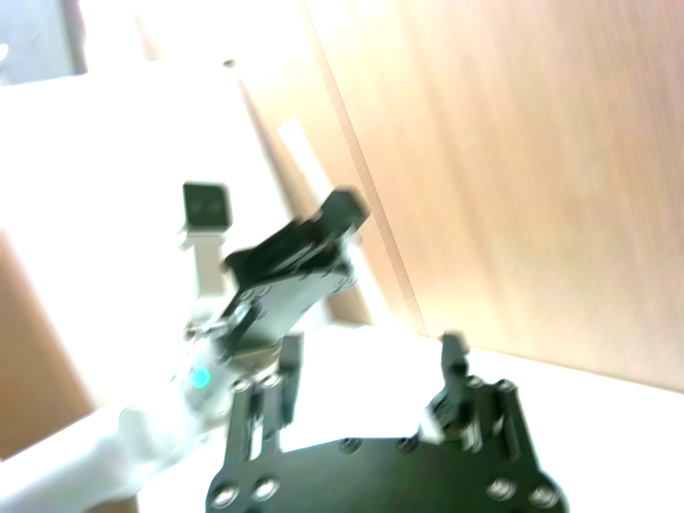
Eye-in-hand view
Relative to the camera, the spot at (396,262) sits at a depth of 74.8 cm.
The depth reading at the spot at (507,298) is 56.6 cm.
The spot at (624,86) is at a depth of 35.2 cm.
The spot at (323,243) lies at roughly 22.6 cm from the camera.
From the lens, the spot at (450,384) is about 15.5 cm away.
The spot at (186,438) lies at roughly 34.8 cm from the camera.
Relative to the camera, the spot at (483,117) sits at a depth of 47.8 cm.
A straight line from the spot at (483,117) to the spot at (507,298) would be 24.1 cm long.
